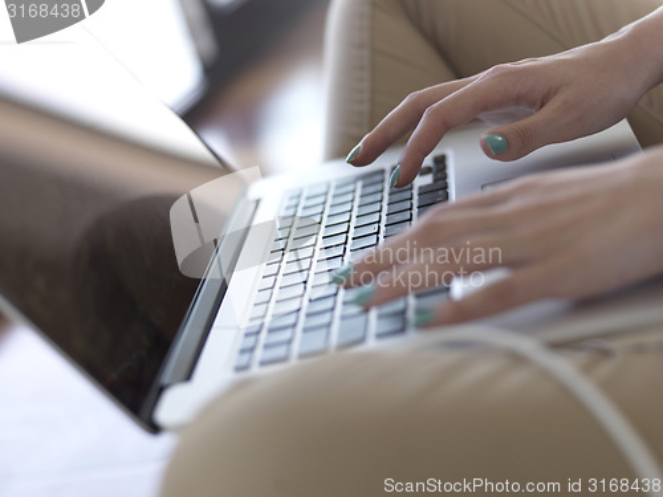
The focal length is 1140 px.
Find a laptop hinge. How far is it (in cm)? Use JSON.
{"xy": [208, 297], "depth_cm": 63.5}
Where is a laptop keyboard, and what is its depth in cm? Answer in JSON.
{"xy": [322, 251], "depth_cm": 66.3}
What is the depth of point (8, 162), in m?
0.610
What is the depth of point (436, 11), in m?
0.796
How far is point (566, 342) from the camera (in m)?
0.505
